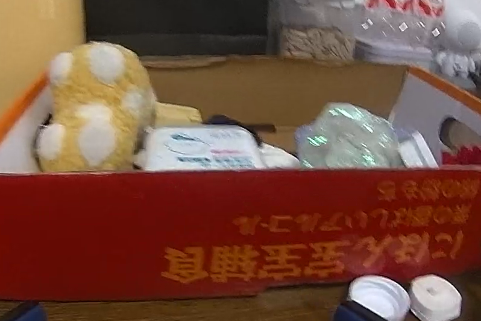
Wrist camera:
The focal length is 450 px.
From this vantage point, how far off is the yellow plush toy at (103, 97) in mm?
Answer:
253 mm
